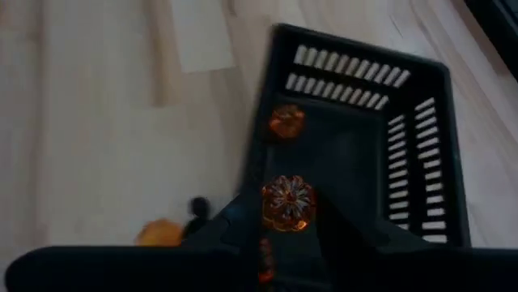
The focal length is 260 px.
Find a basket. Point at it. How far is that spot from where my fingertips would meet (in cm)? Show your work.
Where the fingertips would meet: pixel (286, 192), depth ≈ 10.9 cm
Basket: pixel (373, 151), depth ≈ 19.3 cm
Ahead = object depth - fingertip depth = 19.3 - 10.9 = 8.4 cm
Right of the fingertips ≈ 7.2 cm
Down from the fingertips ≈ -1.6 cm
Straight-line distance = √(ahead² + right² + down²) = √(8.4² + 7.2² + (-1.6)²) = 11.2 cm
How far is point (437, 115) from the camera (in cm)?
15.6
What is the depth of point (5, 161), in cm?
16.0
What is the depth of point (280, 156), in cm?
18.2
